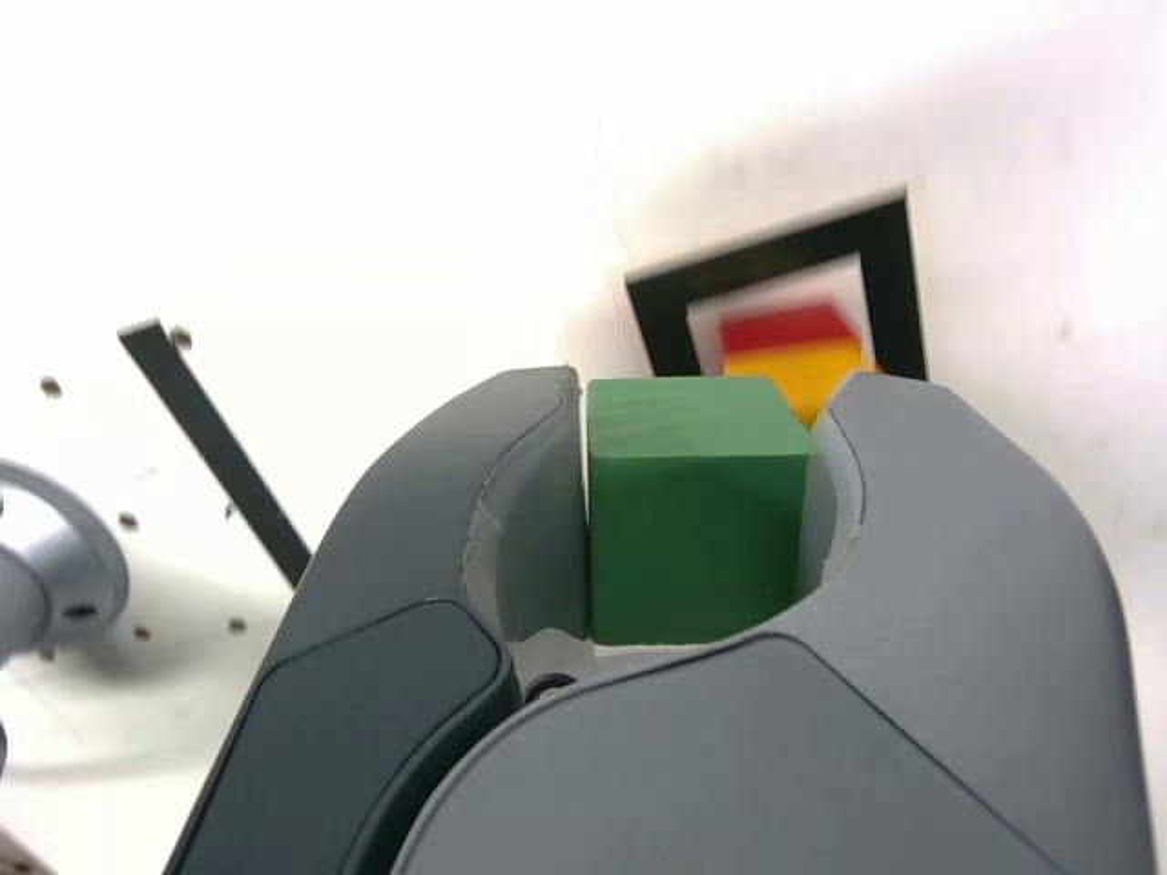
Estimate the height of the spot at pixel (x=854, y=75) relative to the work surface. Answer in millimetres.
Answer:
0 mm
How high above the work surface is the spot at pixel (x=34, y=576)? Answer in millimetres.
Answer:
23 mm
